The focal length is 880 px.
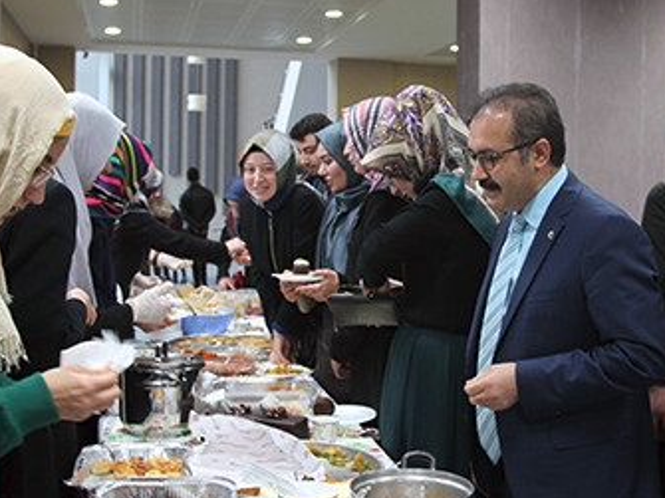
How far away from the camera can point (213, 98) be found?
1607cm

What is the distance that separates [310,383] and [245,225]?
1549mm

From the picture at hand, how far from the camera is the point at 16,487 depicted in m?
1.97

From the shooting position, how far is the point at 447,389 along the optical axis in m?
2.51

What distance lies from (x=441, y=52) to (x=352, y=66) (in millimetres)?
1113

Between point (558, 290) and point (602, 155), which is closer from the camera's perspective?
point (558, 290)

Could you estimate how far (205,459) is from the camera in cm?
213

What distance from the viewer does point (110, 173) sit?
3.41 metres

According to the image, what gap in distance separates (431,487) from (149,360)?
1014 mm

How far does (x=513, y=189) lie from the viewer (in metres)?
2.02

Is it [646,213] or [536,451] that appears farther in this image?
[646,213]

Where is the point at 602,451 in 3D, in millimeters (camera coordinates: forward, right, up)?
(1893, 587, -440)

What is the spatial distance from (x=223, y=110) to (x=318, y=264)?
1267cm

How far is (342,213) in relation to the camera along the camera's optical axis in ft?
12.0

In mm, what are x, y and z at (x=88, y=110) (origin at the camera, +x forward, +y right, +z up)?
(3048, -825, 470)

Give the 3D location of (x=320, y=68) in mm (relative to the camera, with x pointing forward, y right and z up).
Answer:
(11899, -154, 2417)

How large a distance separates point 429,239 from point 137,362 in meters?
0.87

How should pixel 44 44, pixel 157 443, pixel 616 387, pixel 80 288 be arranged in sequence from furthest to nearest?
pixel 44 44, pixel 80 288, pixel 157 443, pixel 616 387

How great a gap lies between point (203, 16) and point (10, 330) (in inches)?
306

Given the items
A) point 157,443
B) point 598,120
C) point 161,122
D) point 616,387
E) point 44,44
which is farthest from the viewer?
point 161,122

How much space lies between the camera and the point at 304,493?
5.94ft

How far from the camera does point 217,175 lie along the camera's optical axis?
52.2 ft

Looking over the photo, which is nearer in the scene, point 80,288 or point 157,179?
point 80,288
